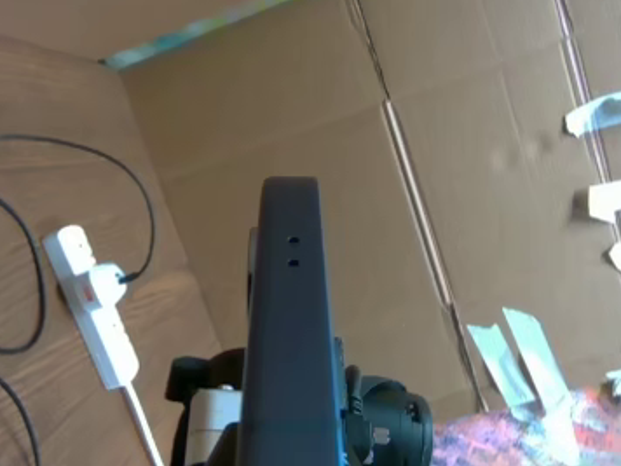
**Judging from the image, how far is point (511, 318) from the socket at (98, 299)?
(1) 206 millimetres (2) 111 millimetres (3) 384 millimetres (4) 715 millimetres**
4

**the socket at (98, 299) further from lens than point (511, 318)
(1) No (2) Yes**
1

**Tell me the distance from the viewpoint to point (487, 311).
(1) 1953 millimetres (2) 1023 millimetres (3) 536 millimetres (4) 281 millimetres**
2

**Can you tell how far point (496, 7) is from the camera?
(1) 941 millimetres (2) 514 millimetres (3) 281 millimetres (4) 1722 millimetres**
1

